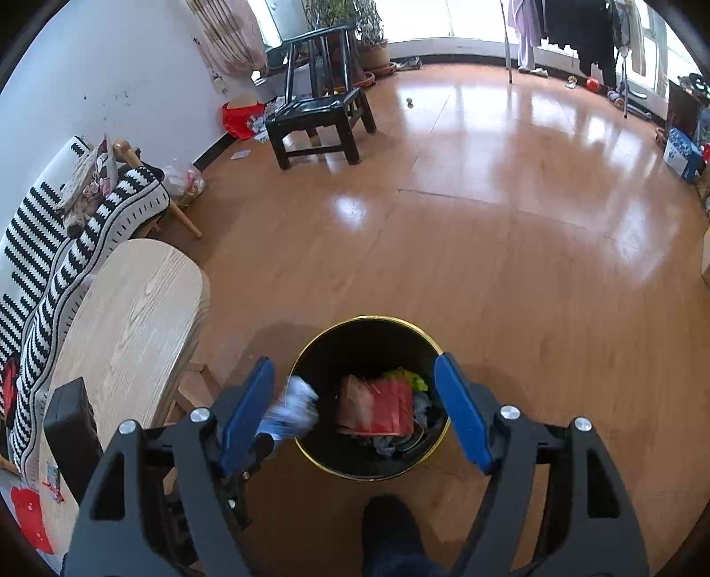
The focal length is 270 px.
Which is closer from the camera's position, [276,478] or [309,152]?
[276,478]

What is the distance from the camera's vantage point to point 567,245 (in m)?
0.663

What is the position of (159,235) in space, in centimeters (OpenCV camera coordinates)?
(-123.0, -34.3, 134.9)

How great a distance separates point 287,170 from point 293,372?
116.1 cm

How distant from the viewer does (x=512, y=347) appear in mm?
573

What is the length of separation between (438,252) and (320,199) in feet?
1.761

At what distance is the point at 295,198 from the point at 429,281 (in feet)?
2.272

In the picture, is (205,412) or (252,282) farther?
(252,282)

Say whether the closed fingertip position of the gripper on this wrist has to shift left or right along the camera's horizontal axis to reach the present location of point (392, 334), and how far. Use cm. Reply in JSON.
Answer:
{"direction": "right", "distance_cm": 5.9}

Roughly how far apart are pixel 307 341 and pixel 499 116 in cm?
153.0

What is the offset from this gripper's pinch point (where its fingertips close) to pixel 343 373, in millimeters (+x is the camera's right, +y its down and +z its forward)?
(-27, 132, 407)

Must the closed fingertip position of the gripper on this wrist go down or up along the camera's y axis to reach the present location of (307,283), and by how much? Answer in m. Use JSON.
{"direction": "up", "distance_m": 0.058}

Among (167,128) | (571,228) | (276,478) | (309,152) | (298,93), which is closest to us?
(276,478)

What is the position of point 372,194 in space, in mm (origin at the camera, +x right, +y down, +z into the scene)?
(62, -362, 980)

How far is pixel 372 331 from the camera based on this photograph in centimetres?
44.5

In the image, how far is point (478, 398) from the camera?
0.284ft

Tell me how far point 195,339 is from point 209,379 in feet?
1.984

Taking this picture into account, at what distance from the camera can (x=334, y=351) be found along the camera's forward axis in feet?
1.544

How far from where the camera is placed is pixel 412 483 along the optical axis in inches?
18.67

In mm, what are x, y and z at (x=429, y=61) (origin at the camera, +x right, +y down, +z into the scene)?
(759, -2372, 1994)

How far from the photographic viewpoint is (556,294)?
602mm

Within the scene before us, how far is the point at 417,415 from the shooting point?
518 mm

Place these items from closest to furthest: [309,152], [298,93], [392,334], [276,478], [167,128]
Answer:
[392,334] < [276,478] < [309,152] < [167,128] < [298,93]

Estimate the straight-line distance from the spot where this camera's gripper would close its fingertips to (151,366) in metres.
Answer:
0.268

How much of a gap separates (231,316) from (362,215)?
1.866 feet

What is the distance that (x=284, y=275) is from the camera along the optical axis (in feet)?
2.867
